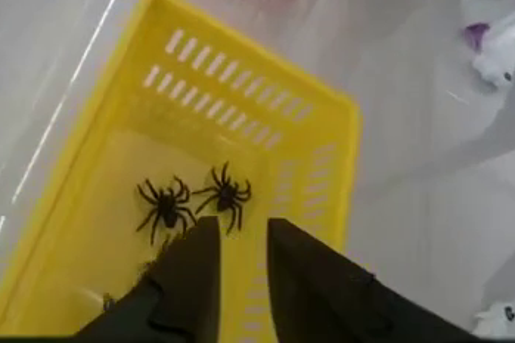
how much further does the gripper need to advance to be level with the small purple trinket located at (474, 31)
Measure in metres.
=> 0.310 m.
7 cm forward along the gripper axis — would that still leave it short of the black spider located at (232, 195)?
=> Yep.
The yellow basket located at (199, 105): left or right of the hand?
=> Left.
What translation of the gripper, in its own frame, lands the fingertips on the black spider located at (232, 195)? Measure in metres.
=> 0.004 m right; 0.044 m down; 0.119 m forward.
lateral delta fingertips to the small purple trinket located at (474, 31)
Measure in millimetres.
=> 215 mm right.
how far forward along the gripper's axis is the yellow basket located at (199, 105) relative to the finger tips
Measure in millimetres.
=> 137 mm.
